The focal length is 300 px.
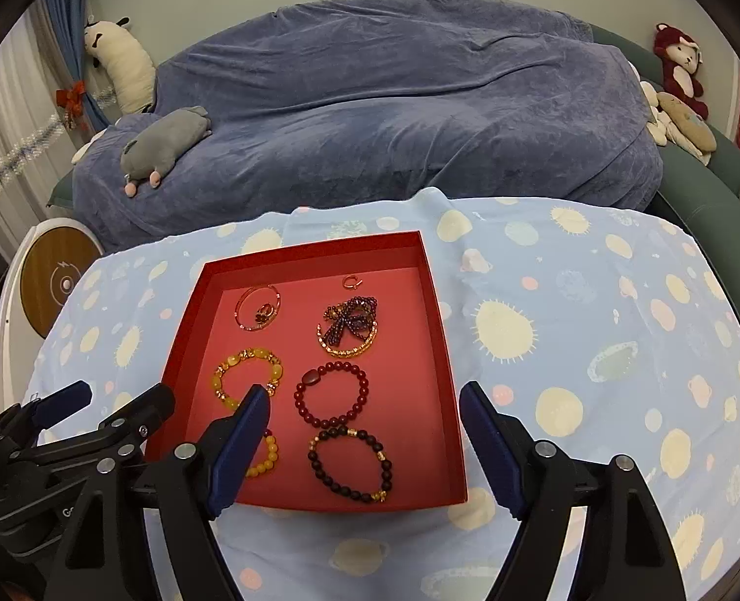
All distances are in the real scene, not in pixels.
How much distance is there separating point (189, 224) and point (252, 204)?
9.88 inches

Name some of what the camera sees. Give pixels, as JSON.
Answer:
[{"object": "black bead bracelet", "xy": [350, 463]}, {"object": "dark red bead bracelet", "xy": [332, 394]}]

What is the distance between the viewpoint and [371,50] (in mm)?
848

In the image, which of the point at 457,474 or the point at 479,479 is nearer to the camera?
the point at 457,474

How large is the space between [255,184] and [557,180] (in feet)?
2.881

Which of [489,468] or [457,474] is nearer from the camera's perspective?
[489,468]

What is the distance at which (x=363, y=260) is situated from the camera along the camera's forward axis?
1.030 feet

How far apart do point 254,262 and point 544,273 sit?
0.321 metres

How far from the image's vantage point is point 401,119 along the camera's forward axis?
2.468ft

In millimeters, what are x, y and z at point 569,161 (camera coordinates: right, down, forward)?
(579, -409, 677)

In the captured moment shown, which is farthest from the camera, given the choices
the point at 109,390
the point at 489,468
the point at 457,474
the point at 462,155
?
the point at 462,155

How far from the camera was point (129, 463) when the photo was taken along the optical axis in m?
0.064

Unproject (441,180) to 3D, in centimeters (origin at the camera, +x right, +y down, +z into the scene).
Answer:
(19.3, -32.5, 76.5)

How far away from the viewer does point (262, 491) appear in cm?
19.4

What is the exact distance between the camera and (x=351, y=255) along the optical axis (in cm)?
31.0

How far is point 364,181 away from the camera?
779 mm

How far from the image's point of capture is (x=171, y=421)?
0.212 meters

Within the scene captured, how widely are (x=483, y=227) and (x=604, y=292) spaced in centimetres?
17.1
